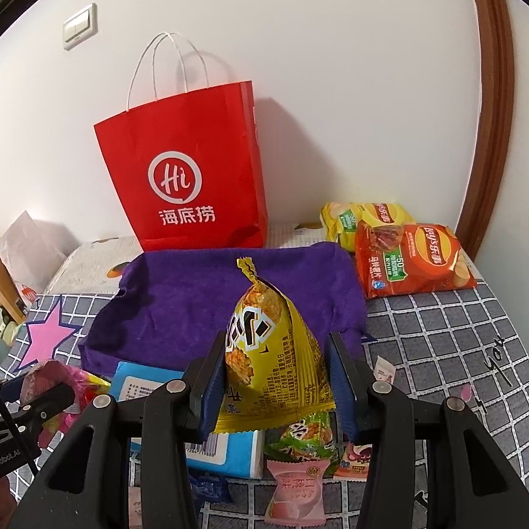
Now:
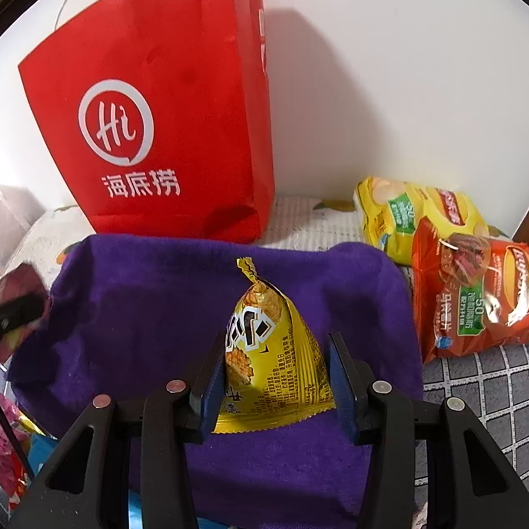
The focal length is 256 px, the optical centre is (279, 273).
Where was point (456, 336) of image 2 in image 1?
[387, 281]
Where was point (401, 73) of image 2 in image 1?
[341, 131]
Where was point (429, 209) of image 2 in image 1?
[365, 216]
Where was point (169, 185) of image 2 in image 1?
[208, 215]
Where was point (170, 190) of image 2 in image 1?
[208, 218]
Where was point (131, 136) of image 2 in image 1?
[186, 185]
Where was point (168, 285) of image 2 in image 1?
[208, 278]
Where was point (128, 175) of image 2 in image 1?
[180, 210]
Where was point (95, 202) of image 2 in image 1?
[150, 229]
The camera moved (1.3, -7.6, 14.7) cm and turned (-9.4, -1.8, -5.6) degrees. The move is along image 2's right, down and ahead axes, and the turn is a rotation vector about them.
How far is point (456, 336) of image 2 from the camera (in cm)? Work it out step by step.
In image 1: (387, 281)
Lens distortion: too large to triangulate
Estimated depth ≈ 16.1 cm
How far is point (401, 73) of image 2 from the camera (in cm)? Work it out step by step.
In image 1: (341, 131)
Lens distortion: too large to triangulate
Estimated depth ≈ 18.9 cm
